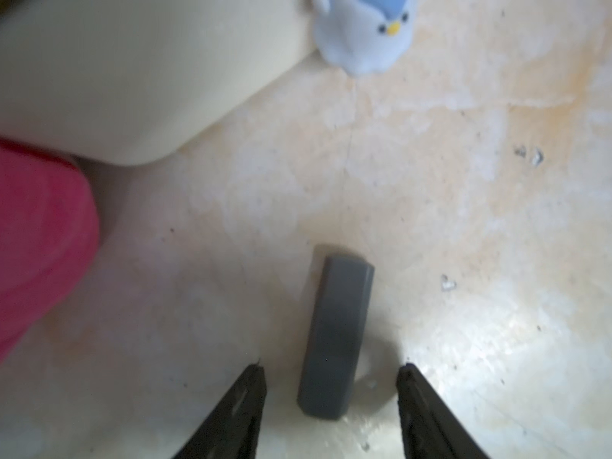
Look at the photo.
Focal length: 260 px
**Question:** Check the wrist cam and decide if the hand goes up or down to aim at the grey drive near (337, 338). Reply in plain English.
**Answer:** Up, in the camera frame.

